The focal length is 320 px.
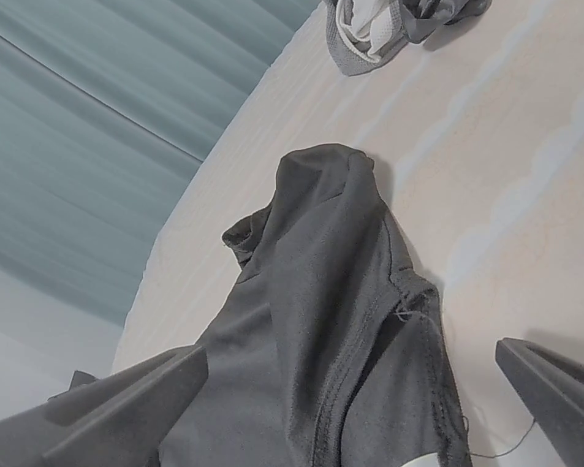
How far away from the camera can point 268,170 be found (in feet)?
1.40

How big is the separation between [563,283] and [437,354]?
0.179 feet

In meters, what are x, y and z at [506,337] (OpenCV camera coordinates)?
(0.075, 0.040, 0.097)

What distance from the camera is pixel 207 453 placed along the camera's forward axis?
0.23m

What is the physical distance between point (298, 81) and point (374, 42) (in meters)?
0.30

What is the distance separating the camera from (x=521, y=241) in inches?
4.14

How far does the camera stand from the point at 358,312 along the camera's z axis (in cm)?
15.1

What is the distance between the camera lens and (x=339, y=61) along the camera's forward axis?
0.31 m

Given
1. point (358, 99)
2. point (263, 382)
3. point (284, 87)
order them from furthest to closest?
point (284, 87)
point (358, 99)
point (263, 382)

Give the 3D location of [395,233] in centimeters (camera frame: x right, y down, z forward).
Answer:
(5.5, 0.1, 16.3)

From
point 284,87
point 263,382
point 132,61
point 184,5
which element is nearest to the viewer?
point 263,382

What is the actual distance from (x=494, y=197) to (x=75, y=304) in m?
2.83

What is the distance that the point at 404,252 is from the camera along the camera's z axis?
0.492ft

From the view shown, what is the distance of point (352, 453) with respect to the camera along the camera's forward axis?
125 millimetres

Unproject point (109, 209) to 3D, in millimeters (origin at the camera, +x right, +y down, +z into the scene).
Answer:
(-1072, -117, 1759)

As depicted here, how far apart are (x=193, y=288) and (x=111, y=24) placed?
4.491ft

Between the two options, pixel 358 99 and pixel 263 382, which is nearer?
pixel 263 382

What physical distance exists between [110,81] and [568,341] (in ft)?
5.66

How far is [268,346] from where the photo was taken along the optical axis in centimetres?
22.3

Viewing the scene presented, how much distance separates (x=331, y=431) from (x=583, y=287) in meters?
0.12

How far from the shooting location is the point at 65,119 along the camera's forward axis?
139.9 centimetres

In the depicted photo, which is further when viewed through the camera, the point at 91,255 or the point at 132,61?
the point at 91,255

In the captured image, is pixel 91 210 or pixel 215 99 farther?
pixel 91 210
